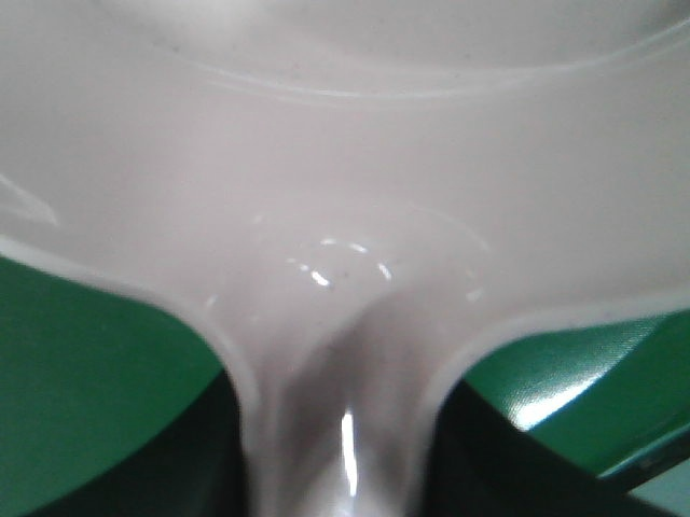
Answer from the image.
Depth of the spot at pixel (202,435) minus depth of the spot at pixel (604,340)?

-0.105 m

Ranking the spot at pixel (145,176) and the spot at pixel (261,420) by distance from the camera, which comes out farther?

the spot at pixel (145,176)

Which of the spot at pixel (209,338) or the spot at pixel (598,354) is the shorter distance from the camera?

the spot at pixel (209,338)

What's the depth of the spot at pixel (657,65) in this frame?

0.113 m

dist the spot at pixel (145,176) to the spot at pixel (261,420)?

0.059 m

